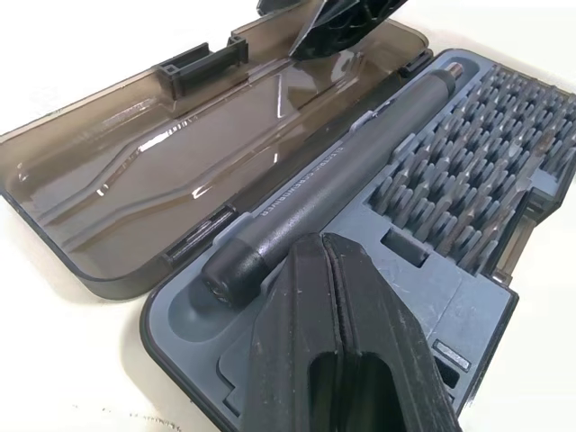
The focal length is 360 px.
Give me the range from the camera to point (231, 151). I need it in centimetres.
~14.6cm
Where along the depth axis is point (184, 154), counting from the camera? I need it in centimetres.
~14.4cm
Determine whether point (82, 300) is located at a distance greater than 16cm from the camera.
nope
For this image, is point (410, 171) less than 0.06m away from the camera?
nope
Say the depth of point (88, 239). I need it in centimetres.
~11.8cm
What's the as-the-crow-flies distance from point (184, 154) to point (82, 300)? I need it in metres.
~0.066m
